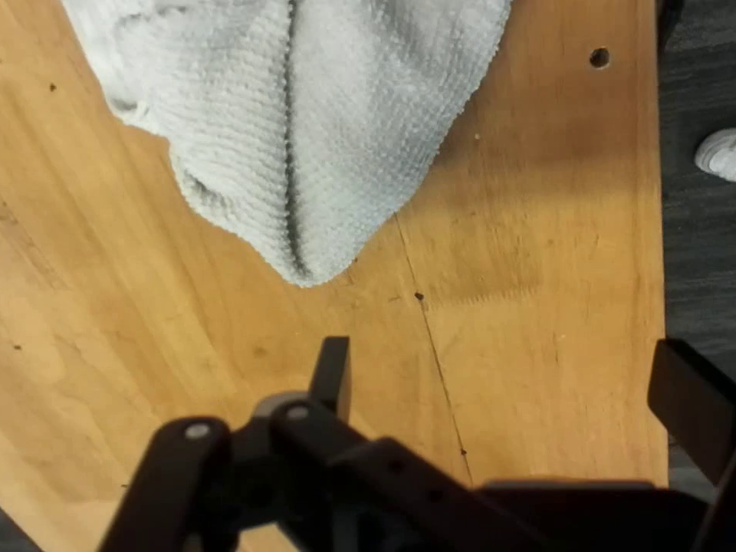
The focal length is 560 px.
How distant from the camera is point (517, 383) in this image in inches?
14.32

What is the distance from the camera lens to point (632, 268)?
0.998ft

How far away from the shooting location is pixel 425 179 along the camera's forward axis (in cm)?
29.9

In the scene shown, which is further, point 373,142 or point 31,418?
point 31,418

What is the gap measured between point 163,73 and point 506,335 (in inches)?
9.24

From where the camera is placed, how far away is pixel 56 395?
1.484 ft

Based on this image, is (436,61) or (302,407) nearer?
(302,407)

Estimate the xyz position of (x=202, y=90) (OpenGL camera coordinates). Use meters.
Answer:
(-0.072, 0.081, -0.251)

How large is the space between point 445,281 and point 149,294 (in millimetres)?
196

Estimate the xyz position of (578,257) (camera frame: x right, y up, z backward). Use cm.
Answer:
(11.7, 1.0, -30.7)

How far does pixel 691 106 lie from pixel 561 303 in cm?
105.7

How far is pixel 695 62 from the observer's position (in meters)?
1.095

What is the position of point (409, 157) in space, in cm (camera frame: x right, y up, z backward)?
(1.9, 5.4, -25.4)

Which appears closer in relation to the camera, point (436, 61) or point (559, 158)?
point (436, 61)

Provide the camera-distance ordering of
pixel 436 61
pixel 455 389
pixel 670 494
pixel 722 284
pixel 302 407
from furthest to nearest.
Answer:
pixel 722 284 > pixel 455 389 > pixel 436 61 > pixel 302 407 > pixel 670 494

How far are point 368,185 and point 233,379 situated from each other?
214mm

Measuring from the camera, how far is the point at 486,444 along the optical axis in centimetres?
39.8

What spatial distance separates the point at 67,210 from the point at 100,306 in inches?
2.86

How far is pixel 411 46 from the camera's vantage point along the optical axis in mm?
233

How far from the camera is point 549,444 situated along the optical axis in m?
0.387

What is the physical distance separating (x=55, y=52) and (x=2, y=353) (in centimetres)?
24.7

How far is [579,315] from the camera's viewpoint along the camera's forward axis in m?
0.327

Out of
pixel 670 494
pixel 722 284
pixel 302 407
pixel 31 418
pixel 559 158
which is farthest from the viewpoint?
pixel 722 284
